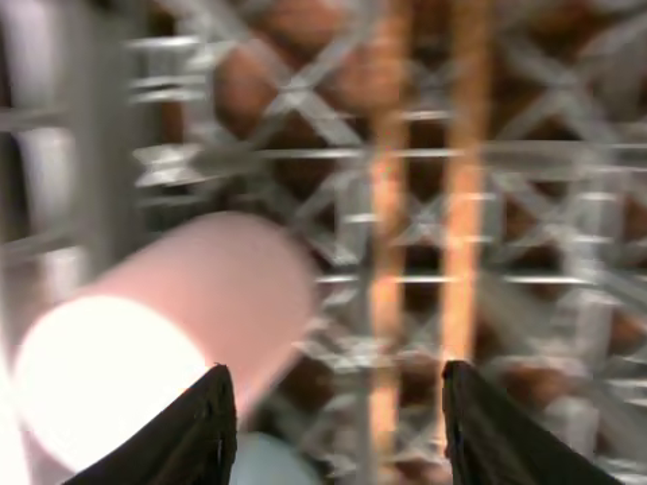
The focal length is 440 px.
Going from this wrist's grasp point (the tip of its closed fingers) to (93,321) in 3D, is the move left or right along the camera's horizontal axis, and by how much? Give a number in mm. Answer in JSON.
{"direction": "left", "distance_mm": 61}

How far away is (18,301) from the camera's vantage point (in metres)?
0.130

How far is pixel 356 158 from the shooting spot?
18.5cm

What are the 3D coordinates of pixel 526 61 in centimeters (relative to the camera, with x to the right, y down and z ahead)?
(8.2, -7.4, 17.5)

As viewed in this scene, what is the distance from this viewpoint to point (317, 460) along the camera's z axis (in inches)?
8.39

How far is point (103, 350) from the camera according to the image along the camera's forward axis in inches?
4.53

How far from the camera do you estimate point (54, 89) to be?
0.465ft

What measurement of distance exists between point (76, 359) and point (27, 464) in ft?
0.150

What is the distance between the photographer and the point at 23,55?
0.136 meters

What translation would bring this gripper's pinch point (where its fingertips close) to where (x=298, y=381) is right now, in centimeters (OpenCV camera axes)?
(-1.4, 3.5, 12.4)

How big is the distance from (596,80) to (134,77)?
190 mm

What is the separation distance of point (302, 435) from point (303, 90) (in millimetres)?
162

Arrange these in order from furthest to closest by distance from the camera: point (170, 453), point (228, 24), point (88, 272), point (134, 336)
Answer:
1. point (228, 24)
2. point (88, 272)
3. point (134, 336)
4. point (170, 453)

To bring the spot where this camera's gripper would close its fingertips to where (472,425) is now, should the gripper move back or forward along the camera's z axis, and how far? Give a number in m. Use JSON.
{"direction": "back", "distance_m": 0.024}

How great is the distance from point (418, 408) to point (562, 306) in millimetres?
83

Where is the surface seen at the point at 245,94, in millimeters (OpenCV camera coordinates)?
(-34, -65, 191)

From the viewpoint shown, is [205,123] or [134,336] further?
[205,123]

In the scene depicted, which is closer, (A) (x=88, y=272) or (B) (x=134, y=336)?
(B) (x=134, y=336)

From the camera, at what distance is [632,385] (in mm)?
194

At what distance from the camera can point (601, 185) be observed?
178mm

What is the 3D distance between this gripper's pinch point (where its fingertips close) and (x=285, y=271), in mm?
78

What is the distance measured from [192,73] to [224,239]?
0.253 ft

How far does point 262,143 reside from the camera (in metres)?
0.194

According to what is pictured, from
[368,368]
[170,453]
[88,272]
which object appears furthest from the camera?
[368,368]

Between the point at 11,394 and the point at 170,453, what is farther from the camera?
the point at 11,394

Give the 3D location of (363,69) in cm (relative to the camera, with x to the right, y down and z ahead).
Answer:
(1.7, -7.4, 18.6)
